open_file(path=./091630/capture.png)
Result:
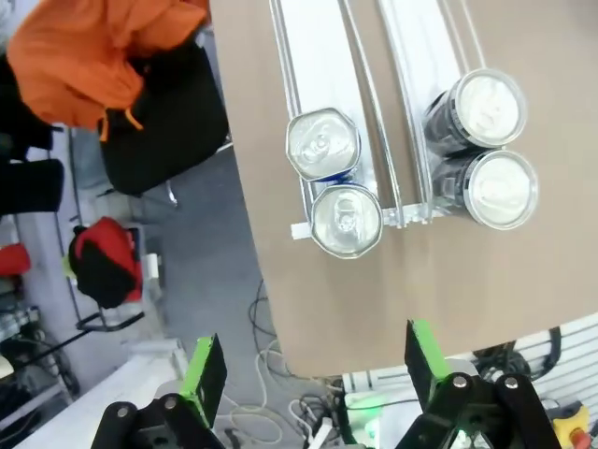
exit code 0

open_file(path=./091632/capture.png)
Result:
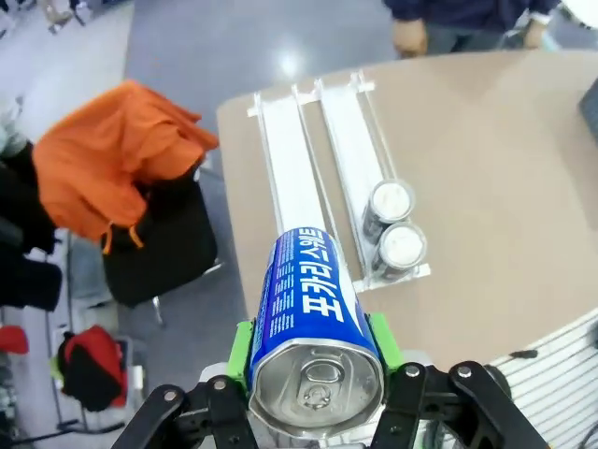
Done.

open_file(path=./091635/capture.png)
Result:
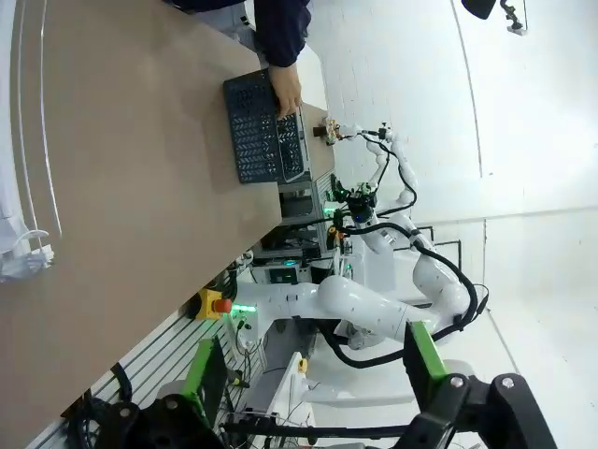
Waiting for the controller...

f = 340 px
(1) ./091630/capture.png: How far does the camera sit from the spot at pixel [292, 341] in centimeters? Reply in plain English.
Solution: Looks like 40.8 cm.
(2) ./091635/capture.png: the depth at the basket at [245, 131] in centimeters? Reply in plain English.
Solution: Estimated at 82.2 cm.
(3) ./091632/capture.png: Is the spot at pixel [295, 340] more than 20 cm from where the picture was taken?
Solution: No
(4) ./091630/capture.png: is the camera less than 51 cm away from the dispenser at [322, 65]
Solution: Yes
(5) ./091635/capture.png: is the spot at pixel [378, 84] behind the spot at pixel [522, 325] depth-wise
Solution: Yes
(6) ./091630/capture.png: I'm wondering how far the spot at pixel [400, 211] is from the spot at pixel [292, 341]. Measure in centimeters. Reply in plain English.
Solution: Looks like 20.4 cm.
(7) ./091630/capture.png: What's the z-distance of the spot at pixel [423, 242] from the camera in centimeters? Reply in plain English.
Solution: Roughly 36.1 cm from the viewpoint.
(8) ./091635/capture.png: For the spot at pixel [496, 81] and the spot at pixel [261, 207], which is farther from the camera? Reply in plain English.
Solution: I'd go with the spot at pixel [496, 81].
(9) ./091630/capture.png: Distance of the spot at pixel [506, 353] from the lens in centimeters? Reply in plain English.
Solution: Depth: 46.1 cm.
